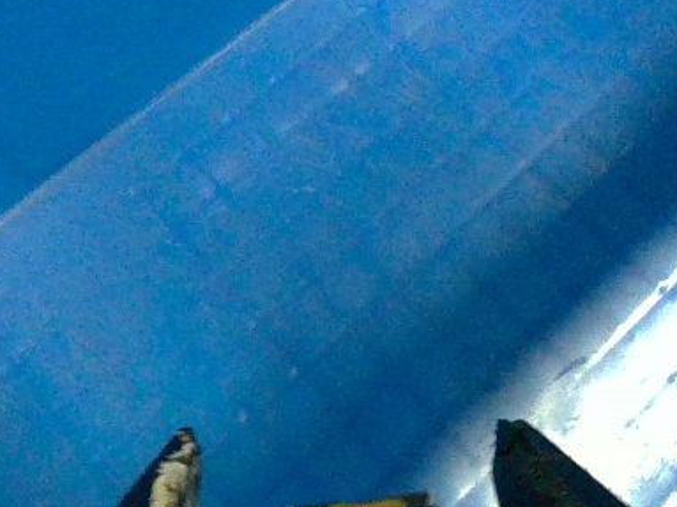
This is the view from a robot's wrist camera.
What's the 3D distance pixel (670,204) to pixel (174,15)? 179 mm.
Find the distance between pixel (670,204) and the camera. 255 mm.
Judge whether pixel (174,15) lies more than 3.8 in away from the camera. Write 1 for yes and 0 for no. 1
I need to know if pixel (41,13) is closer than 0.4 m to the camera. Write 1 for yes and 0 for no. 1
